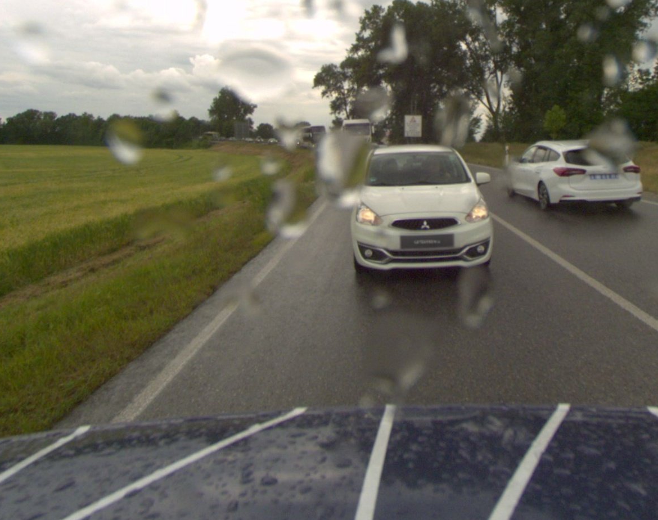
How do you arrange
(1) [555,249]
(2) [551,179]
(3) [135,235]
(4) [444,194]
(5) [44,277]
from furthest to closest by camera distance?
(3) [135,235], (5) [44,277], (2) [551,179], (1) [555,249], (4) [444,194]

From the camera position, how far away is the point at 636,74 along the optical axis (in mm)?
66364

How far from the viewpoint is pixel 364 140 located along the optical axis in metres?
44.4

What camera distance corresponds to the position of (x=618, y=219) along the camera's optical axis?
7720 mm

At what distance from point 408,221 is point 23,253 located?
24.6 feet

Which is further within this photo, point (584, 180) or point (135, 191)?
point (135, 191)

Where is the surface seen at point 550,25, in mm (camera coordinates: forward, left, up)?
(66341, -32489, 33673)

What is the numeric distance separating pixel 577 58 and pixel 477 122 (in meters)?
18.9

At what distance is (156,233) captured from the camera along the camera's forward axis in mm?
14591

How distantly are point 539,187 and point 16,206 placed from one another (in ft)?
56.0

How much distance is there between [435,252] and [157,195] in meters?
17.8

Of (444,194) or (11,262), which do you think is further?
(11,262)

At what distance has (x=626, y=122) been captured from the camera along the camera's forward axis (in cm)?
5463

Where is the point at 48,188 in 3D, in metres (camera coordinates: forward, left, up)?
(26.22, 13.22, 3.63)

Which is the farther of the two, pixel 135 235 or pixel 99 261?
pixel 135 235

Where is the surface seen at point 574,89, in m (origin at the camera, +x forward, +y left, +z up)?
(62.27, -33.13, 22.37)

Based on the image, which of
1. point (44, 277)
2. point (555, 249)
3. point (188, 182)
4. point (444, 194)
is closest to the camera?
point (444, 194)

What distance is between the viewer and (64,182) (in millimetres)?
30149

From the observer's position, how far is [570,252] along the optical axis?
703 centimetres

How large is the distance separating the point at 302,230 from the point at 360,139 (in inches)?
1401

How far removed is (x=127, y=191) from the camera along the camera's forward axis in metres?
23.6

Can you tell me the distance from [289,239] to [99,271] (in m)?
3.78

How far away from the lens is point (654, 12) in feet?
204
